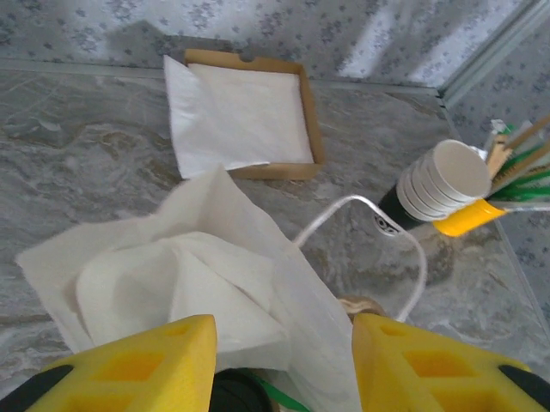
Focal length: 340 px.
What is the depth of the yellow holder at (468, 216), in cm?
60.1
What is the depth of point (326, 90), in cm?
68.8
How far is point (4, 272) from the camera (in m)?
0.398
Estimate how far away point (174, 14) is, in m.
0.522
